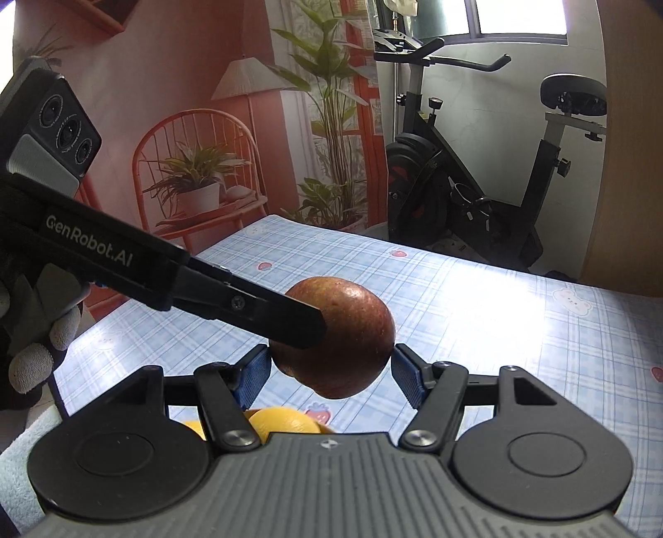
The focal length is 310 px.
In this picture, how far from the camera is point <245, 83> in meters?
About 0.816 m.
In this picture, how far from the camera is point <347, 299> in meters?
About 0.128 m.
In this picture, how far from the camera is the red chair located at <199, 190> in meters?
About 0.901 m.
In this picture, how far from the camera is point <335, 377> in meters?
About 0.124 m.
In this picture, how far from the camera is point <77, 264> in meters?
About 0.081 m.
In this picture, how far from the camera is point <333, 369> in meters?
About 0.122 m.
If you measured straight from point <333, 369> to the red chair located at <199, 190> with a ruler, what would you get in meters?
About 0.931 m.
Estimate how far from the lens point <415, 312> is. (Unit: meters)
About 0.378 m.
